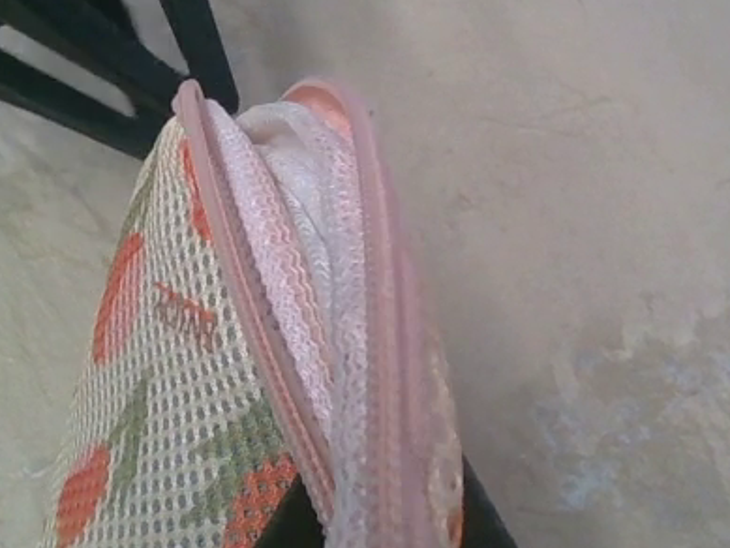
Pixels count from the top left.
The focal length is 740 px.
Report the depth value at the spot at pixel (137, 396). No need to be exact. roughly 13 centimeters
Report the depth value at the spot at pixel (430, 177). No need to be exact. roughly 32 centimeters
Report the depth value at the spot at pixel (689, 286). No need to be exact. roughly 33 centimeters
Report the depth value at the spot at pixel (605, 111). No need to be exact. roughly 37 centimeters
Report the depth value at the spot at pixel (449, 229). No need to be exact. roughly 31 centimeters
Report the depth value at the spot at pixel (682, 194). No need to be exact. roughly 36 centimeters
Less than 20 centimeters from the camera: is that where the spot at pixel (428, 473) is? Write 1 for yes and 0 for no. 1
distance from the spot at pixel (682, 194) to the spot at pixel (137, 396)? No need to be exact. roughly 30 centimeters
